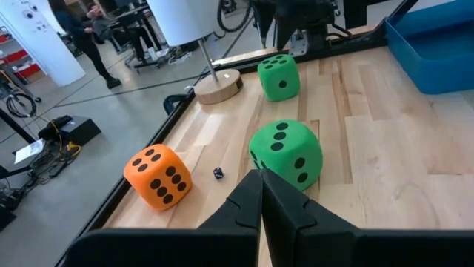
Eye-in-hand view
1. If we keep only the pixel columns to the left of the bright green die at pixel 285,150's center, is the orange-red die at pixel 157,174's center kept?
yes
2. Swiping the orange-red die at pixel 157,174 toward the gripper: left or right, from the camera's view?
right
